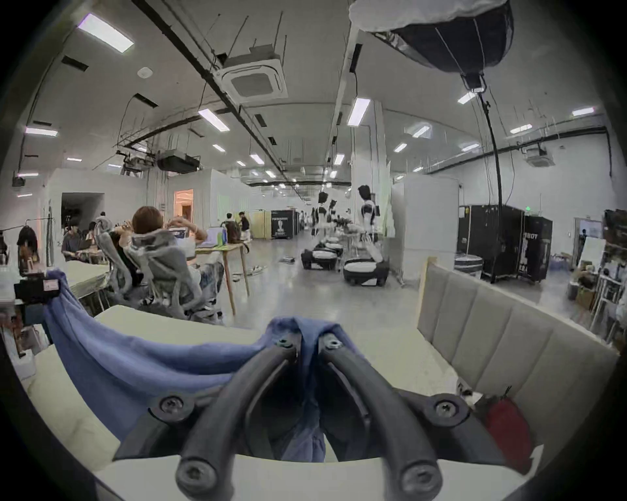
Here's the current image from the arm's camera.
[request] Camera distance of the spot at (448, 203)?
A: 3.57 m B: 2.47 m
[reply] B: 2.47 m
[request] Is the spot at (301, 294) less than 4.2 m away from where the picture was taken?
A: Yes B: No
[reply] A: Yes
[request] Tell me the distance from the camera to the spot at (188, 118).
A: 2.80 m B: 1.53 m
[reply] A: 2.80 m
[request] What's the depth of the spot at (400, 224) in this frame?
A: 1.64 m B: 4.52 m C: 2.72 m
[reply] C: 2.72 m
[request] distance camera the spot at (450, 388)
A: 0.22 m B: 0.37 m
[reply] B: 0.37 m
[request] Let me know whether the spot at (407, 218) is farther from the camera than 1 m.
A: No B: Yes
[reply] B: Yes
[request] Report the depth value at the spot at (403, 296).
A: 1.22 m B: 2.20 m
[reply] B: 2.20 m
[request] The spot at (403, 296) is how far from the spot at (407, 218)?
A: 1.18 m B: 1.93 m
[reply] A: 1.18 m
